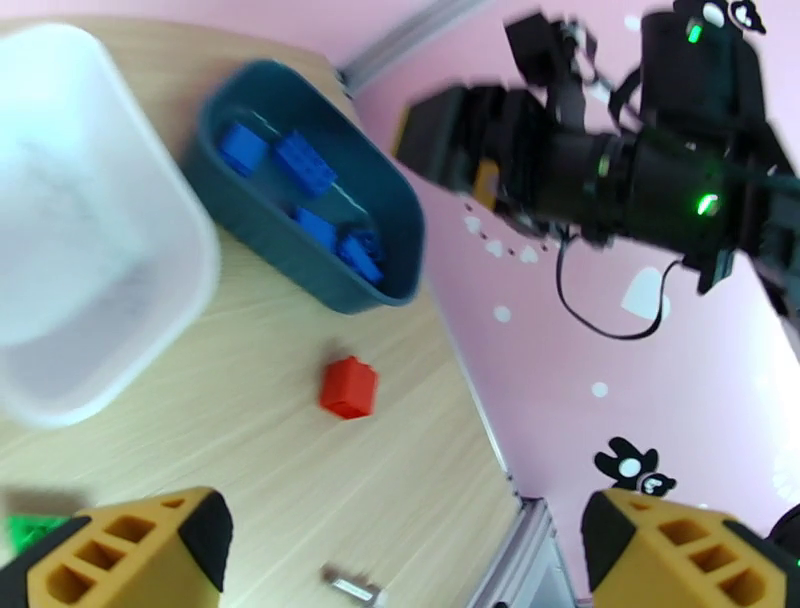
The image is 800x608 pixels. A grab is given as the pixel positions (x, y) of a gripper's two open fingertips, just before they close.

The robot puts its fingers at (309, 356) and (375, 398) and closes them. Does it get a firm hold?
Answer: Yes

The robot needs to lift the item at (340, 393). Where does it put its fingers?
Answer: [[319, 351], [355, 435]]

